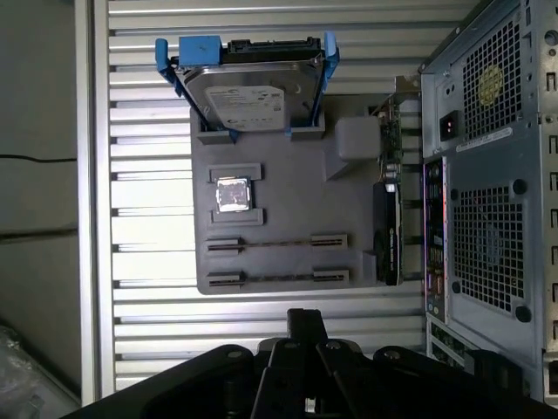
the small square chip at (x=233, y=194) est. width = 1.3 inches.
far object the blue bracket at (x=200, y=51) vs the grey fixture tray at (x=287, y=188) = The grey fixture tray.
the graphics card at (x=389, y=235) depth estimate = 11.7 inches.
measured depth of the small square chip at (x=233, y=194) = 14.0 inches.
